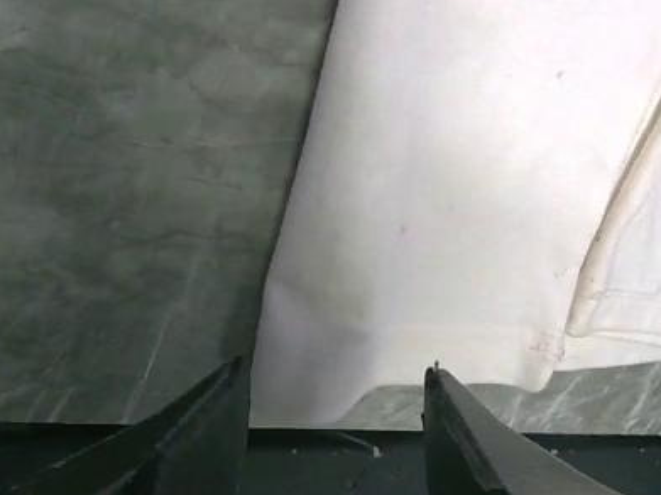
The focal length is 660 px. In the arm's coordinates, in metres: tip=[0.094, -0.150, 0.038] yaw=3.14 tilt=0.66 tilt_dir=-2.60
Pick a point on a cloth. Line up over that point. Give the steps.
Cloth: pixel (590, 97)
Where the gripper would land: (268, 309)
Error right in the image ~ 0.107 m
Error up in the image ~ 0.041 m
Image right, in the arm's axes = (cos(yaw), sin(yaw)) = (cos(3.14), sin(3.14)) = (-1.000, 0.002)
Image up, in the arm's axes = (-sin(yaw), cos(yaw)) = (-0.002, -1.000)
Move = error right * image right + error up * image up = 0.107 * (-1.000, 0.002) + 0.041 * (-0.002, -1.000) = (-0.107, -0.041) m
Target = tip + move = (0.094, -0.150) + (-0.107, -0.041) = (-0.013, -0.191) m
Distance to move = sqrt((-0.107)**2 + (-0.041)**2) = 0.115 m
Lined up already (within 0.02 m)? 0.115 >= 0.02, so no
